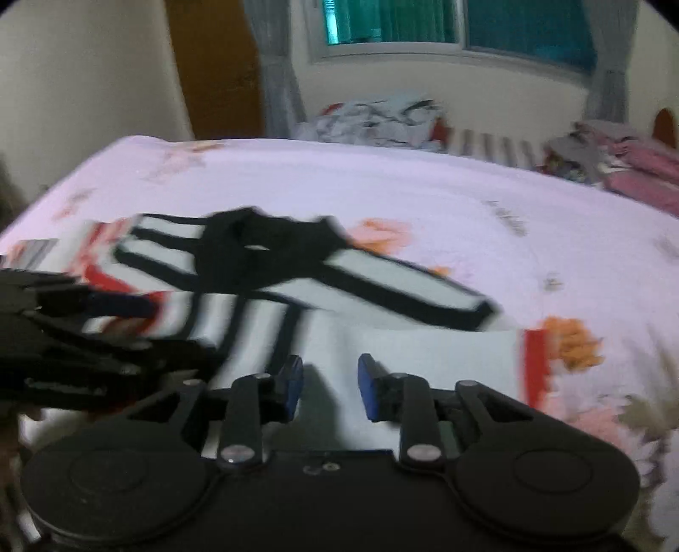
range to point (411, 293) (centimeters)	21.1
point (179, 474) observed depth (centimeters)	4.6
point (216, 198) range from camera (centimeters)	36.7
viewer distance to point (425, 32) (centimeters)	123.1
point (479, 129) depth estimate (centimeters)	140.0
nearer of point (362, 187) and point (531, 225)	point (531, 225)
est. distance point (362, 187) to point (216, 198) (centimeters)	18.2
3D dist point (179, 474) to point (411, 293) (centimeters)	18.6
